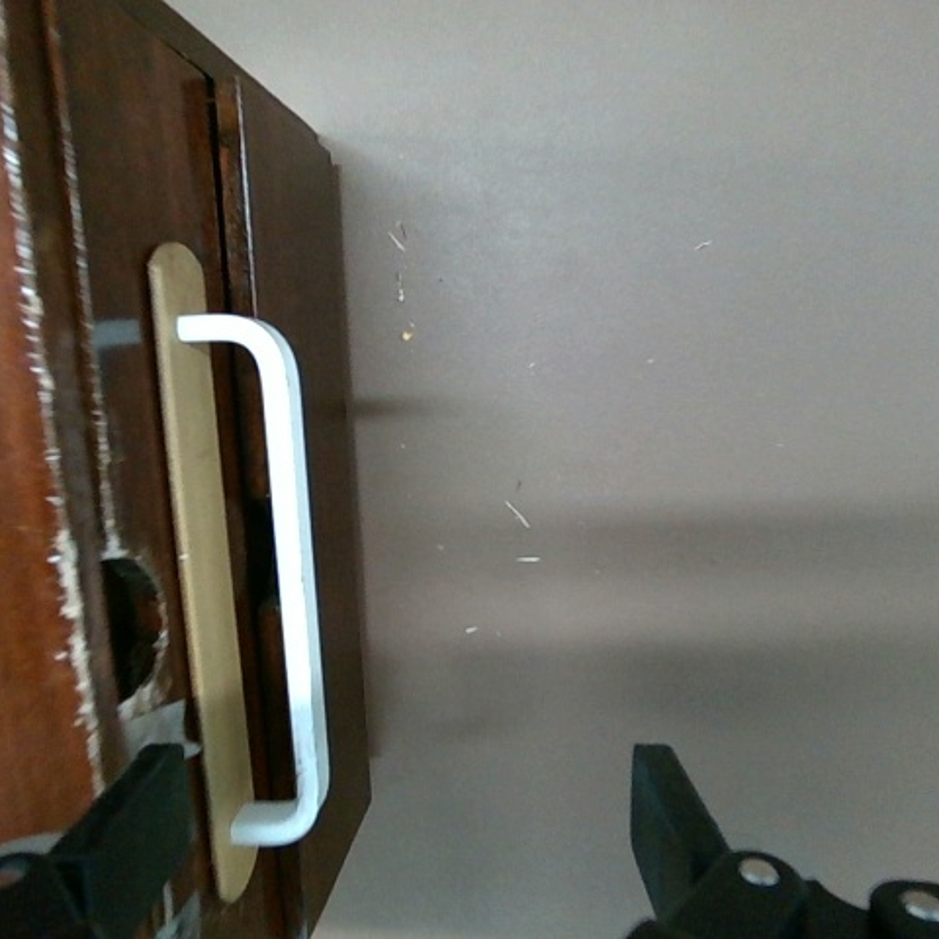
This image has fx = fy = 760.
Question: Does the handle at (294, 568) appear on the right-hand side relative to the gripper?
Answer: Nope

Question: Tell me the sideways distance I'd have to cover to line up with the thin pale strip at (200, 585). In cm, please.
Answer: Maybe 6.4cm to the left.

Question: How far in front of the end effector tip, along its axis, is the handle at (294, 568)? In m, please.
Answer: Looks like 0.057m.

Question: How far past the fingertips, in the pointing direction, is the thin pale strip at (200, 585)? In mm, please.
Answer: Around 55mm to go.

